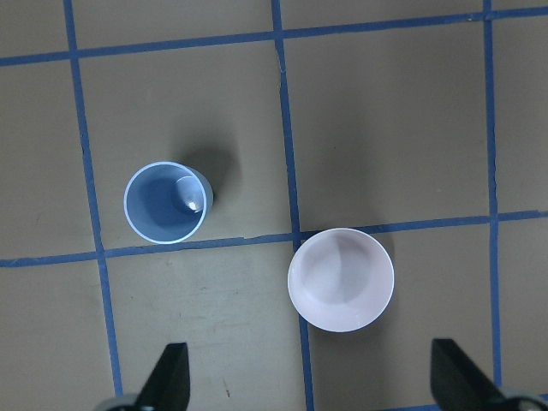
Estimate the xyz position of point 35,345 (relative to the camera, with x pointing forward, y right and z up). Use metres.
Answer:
(0.492, -0.299, -0.172)

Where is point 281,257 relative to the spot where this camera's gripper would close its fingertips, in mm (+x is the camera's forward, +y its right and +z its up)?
(323, -6, -4)

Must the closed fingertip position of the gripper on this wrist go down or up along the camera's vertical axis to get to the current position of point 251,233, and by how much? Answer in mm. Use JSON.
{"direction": "up", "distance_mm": 26}

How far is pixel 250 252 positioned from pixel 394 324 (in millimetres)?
199

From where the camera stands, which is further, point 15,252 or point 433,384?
point 15,252

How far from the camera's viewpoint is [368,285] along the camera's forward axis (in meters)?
0.471

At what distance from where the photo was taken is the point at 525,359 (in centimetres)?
49.4

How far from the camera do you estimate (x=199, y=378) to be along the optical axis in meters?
0.496

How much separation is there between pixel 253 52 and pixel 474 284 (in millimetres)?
386

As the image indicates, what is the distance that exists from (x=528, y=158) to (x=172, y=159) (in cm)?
42.6

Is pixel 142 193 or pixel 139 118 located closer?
pixel 142 193

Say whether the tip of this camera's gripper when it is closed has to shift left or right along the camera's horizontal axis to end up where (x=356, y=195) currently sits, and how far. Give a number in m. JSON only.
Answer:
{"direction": "right", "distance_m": 0.084}

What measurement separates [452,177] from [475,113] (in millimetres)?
80

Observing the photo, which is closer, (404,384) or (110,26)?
(110,26)

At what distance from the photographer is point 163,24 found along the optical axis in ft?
1.512

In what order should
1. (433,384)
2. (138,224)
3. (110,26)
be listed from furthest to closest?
(110,26) > (138,224) > (433,384)

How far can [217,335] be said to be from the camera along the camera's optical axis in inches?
19.35

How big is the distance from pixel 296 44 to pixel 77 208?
32.6 cm

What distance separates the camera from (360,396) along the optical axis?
49.8 cm

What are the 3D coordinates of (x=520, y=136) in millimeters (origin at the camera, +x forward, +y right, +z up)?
(472, 290, 84)

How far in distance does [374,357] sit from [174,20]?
1.545 feet

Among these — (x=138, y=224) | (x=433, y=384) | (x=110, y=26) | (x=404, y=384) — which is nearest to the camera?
(x=433, y=384)

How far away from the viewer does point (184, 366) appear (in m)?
0.142

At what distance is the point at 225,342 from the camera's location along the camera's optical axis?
0.492 m

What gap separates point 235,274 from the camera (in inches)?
19.11

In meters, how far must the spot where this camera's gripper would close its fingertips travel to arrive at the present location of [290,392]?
0.380

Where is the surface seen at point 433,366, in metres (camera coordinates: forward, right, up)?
(0.143, 0.057, -0.057)
